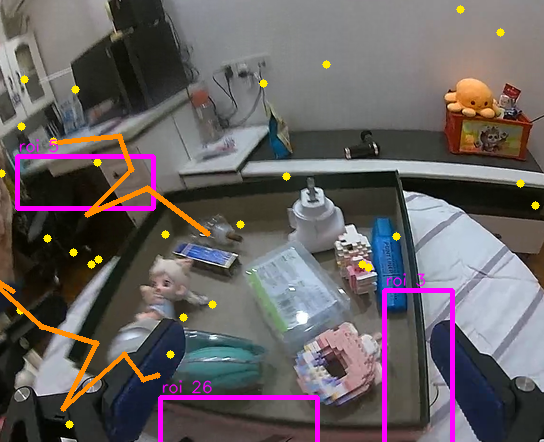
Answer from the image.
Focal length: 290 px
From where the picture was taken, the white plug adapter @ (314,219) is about 260 mm away.
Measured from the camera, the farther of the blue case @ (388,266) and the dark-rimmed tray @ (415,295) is the blue case.
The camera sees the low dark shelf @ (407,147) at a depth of 998 mm.
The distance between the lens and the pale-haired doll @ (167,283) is 256 mm.
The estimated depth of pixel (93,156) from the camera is 1102 mm.
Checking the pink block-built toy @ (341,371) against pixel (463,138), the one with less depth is the pink block-built toy @ (341,371).
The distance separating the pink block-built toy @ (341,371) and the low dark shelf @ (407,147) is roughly 1013 mm.
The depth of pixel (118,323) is 257 mm.
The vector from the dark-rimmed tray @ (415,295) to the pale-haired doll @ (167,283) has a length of 209 mm.
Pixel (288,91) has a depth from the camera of 1214 mm.
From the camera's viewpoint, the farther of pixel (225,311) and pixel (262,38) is pixel (262,38).
